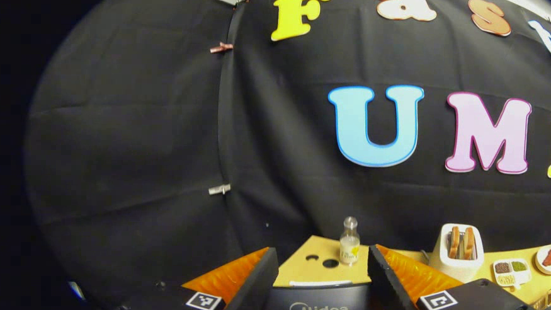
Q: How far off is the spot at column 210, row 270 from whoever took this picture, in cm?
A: 74.5 cm.
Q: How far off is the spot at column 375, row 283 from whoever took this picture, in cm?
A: 9.6 cm.
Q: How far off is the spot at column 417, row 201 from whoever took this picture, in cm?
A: 52.7 cm.
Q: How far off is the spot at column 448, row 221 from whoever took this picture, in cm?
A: 46.0 cm.
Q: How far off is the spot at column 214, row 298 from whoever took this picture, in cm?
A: 7.0 cm.
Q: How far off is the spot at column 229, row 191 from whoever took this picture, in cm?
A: 90.2 cm.
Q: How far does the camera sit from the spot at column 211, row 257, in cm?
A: 77.1 cm.
